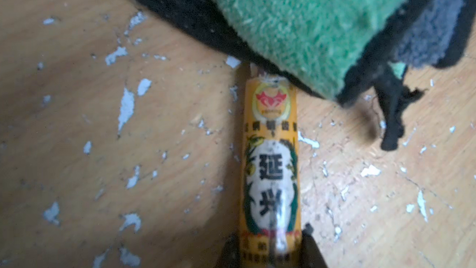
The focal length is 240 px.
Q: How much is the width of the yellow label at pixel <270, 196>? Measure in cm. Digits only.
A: 1.9
